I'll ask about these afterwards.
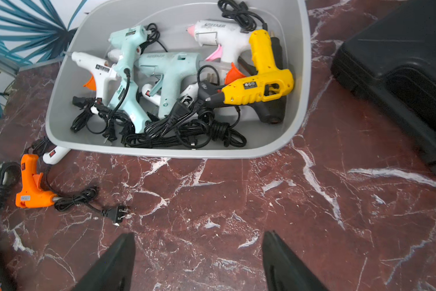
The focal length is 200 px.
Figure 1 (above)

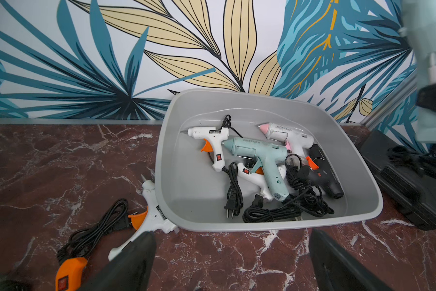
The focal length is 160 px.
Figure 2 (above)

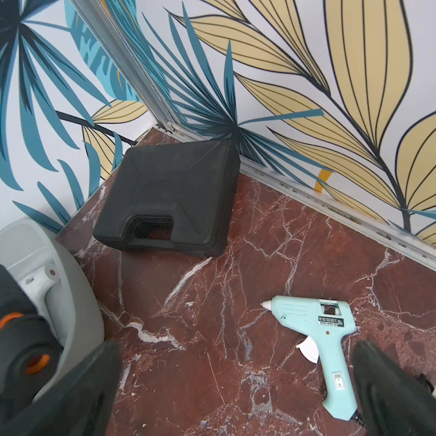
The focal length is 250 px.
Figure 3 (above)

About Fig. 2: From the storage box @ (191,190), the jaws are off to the right as seen in the photo.
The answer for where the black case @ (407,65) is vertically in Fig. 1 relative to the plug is up.
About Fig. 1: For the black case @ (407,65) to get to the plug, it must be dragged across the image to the left.
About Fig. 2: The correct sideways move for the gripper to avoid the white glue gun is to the right.
